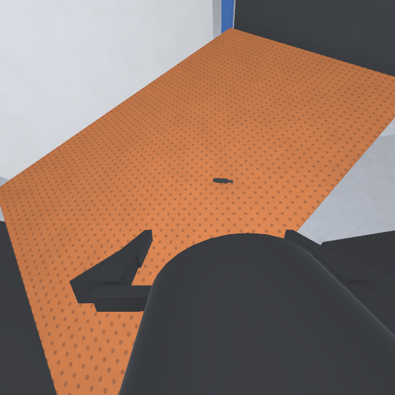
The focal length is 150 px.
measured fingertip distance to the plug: 19 cm
